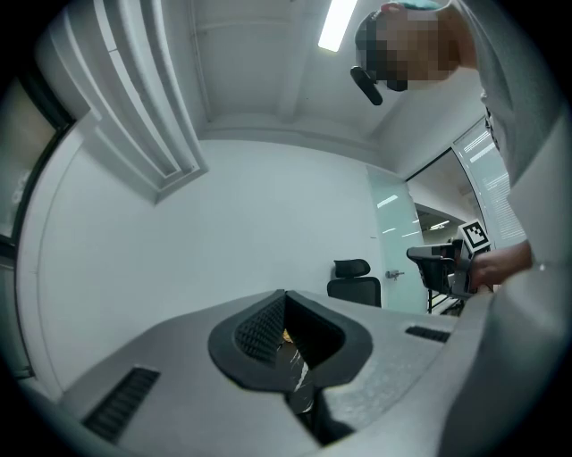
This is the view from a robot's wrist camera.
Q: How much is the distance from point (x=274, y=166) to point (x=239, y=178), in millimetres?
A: 407
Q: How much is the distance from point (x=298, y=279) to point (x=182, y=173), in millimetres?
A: 1602
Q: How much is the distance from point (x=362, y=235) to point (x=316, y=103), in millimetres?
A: 2117
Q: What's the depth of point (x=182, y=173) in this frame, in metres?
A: 1.200
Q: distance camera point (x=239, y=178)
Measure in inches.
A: 50.6
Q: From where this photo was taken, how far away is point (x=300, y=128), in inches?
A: 72.5
